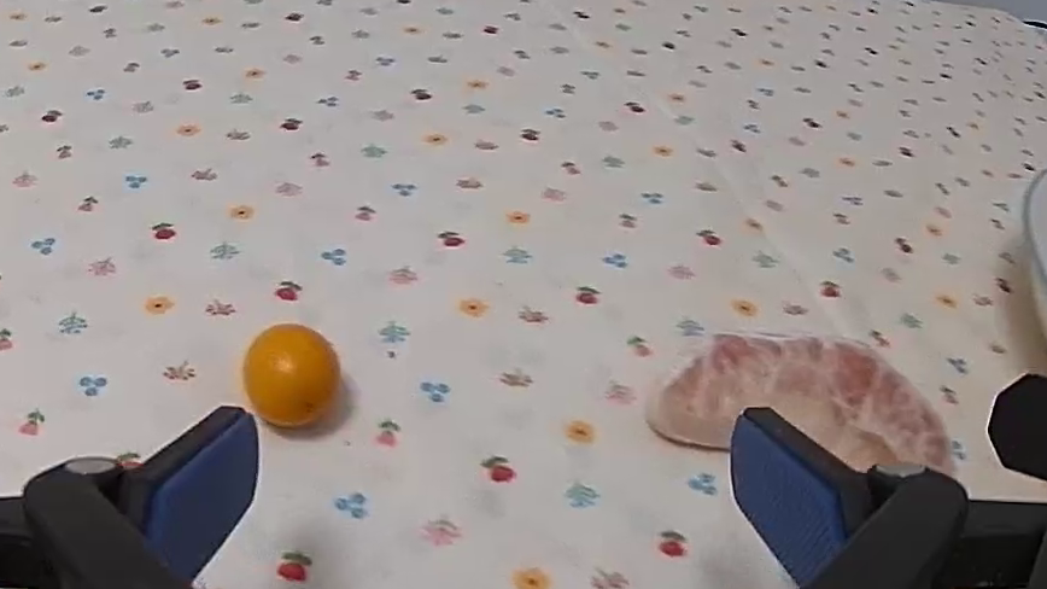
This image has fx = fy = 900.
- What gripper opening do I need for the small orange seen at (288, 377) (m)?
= 0.025
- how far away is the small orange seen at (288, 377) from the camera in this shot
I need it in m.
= 0.205
